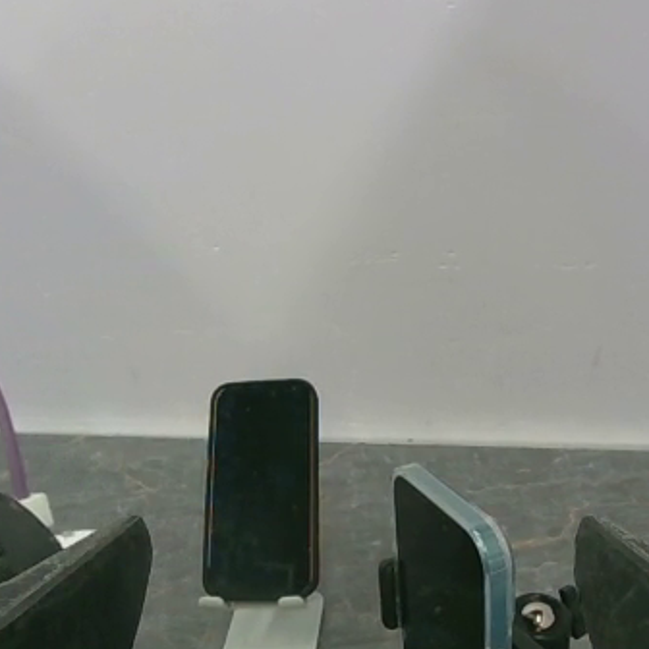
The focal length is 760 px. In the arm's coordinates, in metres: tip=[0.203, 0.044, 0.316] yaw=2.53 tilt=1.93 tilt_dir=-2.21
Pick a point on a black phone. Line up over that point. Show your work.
Black phone: at (263, 559)
Where the gripper would land: below the image
Gap right in the image ≈ -0.081 m
Gap up in the image ≈ 0.268 m
Image right, in the arm's axes = (cos(yaw), sin(yaw)) = (cos(2.53), sin(2.53)) = (-0.819, 0.574)
Image up, in the arm's axes = (-sin(yaw), cos(yaw)) = (-0.574, -0.819)
Move = gap right × image right + gap up × image up = -0.081 × (-0.819, 0.574) + 0.268 × (-0.574, -0.819) = (-0.087, -0.266) m
New position = tip + move = (0.203, 0.044) + (-0.087, -0.266) = (0.116, -0.222) m
Distance to move = √((-0.087)² + (-0.266)²) = 0.280 m
Lined up to begin with (within 0.02 m)? 0.280 ≥ 0.02, so no
